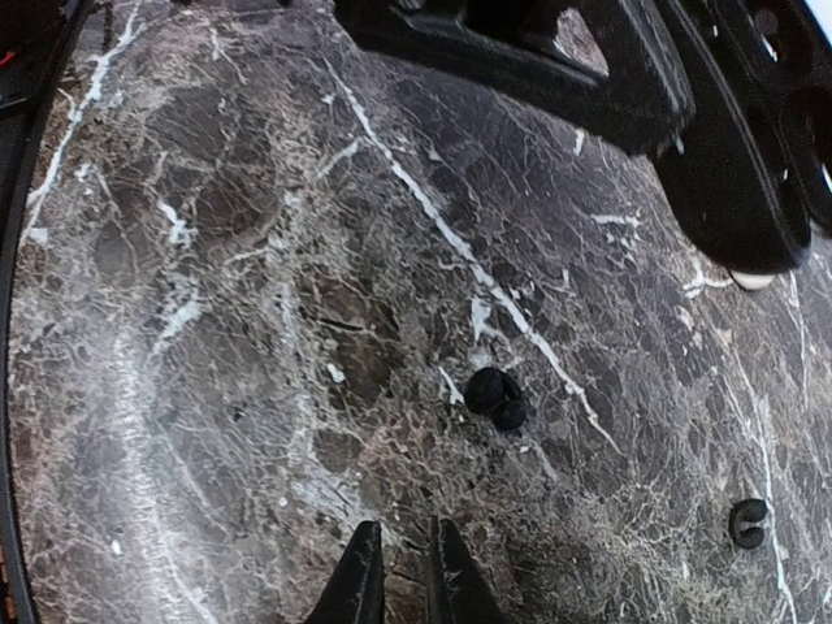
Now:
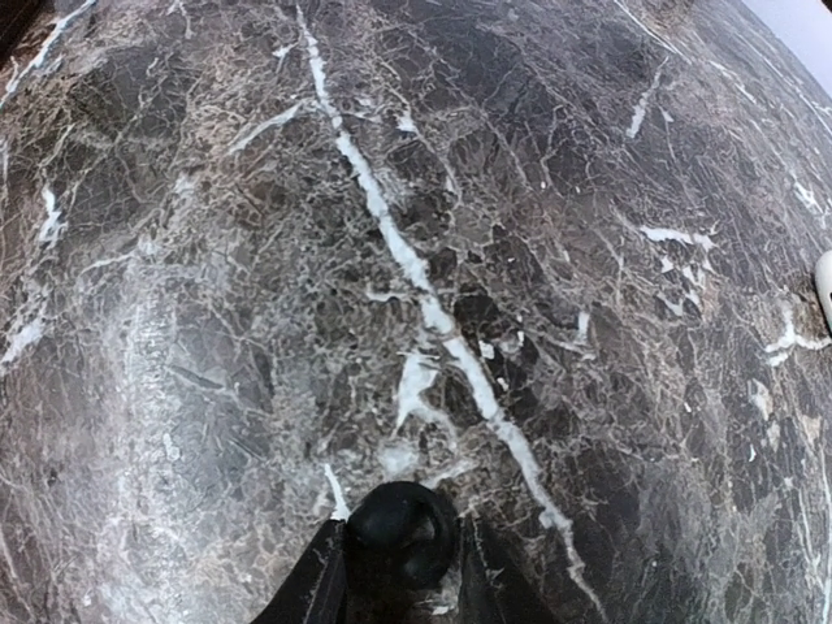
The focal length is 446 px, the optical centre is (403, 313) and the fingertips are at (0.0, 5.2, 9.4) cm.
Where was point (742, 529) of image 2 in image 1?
[689, 397]
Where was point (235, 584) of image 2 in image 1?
[399, 454]
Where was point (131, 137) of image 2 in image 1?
[230, 163]
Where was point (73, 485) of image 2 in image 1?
[258, 415]
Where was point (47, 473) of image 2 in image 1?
[231, 412]
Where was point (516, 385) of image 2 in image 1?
[536, 312]
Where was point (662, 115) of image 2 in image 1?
[596, 135]
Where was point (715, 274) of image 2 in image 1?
[642, 242]
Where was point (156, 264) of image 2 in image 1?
[290, 255]
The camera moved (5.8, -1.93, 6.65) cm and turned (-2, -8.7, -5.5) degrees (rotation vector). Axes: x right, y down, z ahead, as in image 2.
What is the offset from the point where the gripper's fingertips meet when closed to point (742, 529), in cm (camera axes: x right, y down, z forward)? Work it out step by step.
Match in image 1: (689, 397)
Lens distortion: too large to triangulate
Depth by eye: about 10.6 cm
Right of the camera: about 11.3 cm
Down from the camera: about 7.2 cm
Offset = (right, down, depth) - fingertips = (11.3, 7.2, 10.6) - (0.0, 5.2, 9.4) = (11.3, 2.0, 1.2) cm
Would the fingertips close on that exact spot? no
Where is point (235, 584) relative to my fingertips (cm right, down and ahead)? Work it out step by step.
Match in image 1: (399, 454)
Lens distortion: too large to triangulate
Depth by eye: about 8.9 cm
Right of the camera: about -4.1 cm
Down from the camera: about 6.6 cm
Offset = (right, down, depth) - fingertips = (-4.1, 6.6, 8.9) - (0.0, 5.2, 9.4) = (-4.1, 1.4, -0.5) cm
Would the fingertips close on that exact spot? maybe
